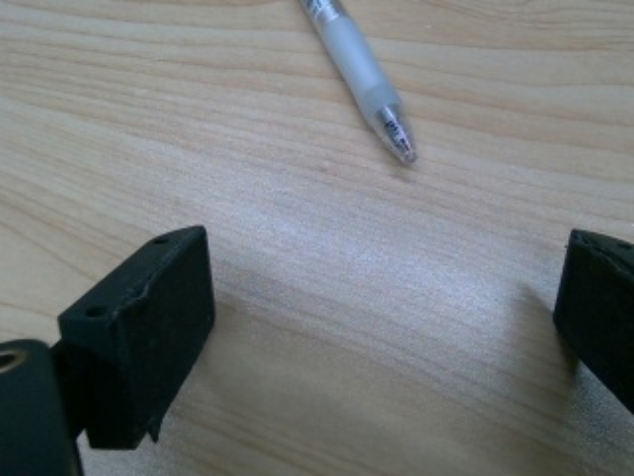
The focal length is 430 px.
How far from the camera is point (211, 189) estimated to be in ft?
0.394

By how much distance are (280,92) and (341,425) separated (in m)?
0.097

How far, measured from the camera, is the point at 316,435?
9.0cm

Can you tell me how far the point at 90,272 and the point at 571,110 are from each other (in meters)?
0.143

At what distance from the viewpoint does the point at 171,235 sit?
0.282 feet

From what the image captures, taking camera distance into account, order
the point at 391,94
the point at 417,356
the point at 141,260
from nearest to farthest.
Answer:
the point at 141,260 < the point at 417,356 < the point at 391,94

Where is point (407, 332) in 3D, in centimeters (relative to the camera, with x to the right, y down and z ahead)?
(2.1, 2.2, 9.9)

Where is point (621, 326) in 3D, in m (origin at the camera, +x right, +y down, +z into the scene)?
(0.051, 0.015, 0.069)

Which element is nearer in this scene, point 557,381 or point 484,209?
point 557,381

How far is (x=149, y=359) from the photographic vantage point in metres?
0.069

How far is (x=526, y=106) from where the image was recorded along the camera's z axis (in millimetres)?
127

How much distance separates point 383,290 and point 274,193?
0.040m

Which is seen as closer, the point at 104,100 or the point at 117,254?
the point at 117,254

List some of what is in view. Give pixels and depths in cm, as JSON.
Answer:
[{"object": "pen", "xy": [365, 74], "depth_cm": 12.5}]

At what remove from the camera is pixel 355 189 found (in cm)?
11.7

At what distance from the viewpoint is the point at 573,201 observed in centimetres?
11.1

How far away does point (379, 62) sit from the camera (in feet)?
0.456
